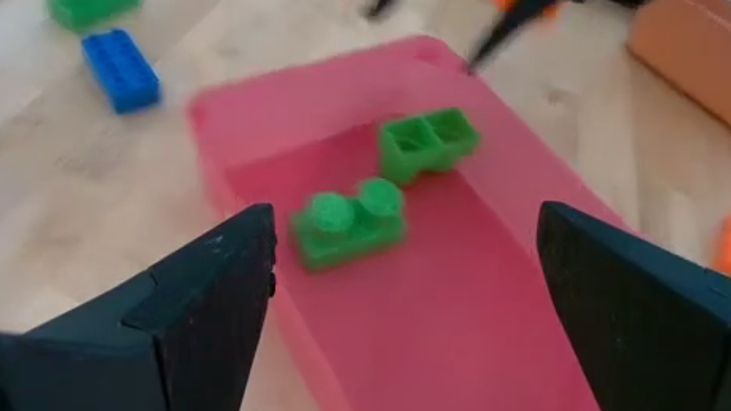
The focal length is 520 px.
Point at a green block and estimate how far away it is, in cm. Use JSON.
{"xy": [346, 227], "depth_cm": 28.3}
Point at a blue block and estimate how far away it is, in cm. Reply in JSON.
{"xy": [123, 74], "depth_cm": 34.5}
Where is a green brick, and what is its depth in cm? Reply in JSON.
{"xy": [424, 140], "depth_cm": 33.7}
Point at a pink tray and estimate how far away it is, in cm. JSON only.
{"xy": [427, 340], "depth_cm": 28.4}
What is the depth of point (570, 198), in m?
0.303
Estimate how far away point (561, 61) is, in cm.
49.6
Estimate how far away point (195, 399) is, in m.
0.070
